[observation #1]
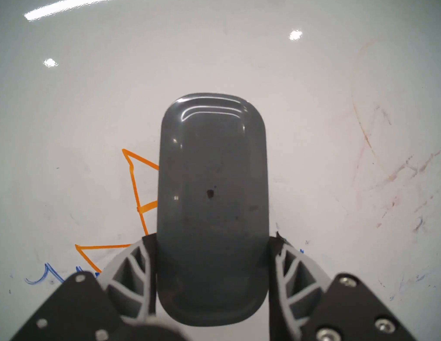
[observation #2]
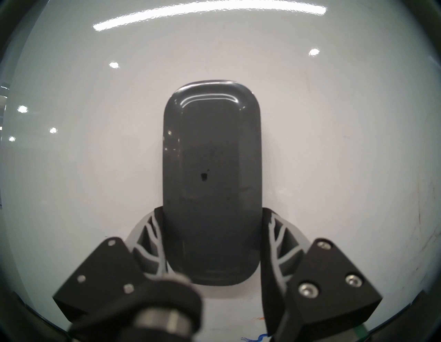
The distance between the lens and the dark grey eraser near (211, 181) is 9 cm.
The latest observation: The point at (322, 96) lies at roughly 11 cm from the camera.
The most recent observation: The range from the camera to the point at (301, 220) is 11 cm.
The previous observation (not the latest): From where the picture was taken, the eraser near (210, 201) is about 11 cm away.
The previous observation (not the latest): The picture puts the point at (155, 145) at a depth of 18 cm.
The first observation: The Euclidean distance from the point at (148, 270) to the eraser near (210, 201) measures 4 cm.
